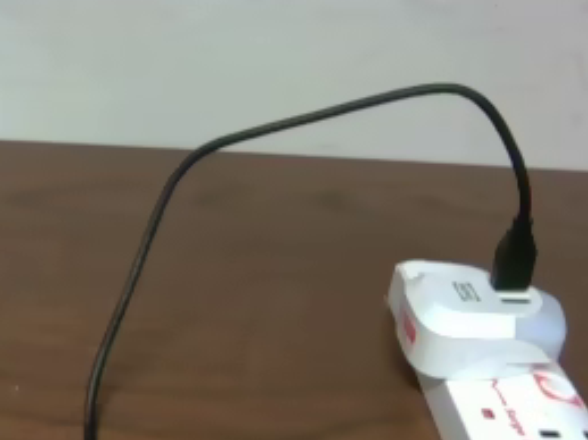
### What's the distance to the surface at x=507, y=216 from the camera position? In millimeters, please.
546 mm.

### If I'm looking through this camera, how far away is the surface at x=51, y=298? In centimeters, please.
40 cm from the camera.

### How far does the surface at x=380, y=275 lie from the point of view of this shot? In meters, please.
Somewhere near 0.46 m.

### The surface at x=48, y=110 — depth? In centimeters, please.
The depth is 59 cm.

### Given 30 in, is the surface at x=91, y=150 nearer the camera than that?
Yes

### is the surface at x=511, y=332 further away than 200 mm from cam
Yes

